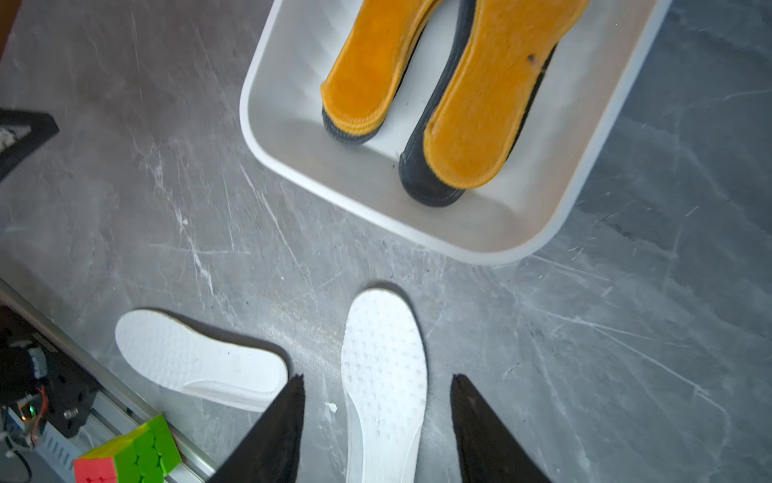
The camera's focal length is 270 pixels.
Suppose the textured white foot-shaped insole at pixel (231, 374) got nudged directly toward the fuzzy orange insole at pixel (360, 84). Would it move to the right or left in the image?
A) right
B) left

A)

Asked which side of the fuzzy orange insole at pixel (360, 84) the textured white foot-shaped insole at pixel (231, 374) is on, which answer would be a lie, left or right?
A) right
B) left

A)

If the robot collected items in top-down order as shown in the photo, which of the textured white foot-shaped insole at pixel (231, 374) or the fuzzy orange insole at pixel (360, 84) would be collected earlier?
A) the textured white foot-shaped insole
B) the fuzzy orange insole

B)

